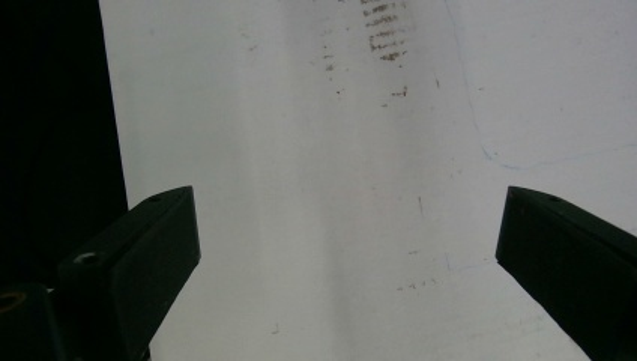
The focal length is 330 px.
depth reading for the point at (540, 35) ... 29.2 cm
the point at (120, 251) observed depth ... 6.4 cm
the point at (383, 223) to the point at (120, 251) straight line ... 23.1 cm
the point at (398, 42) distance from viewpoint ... 28.6 cm
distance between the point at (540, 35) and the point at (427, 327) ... 27.6 cm
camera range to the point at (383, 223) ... 27.4 cm
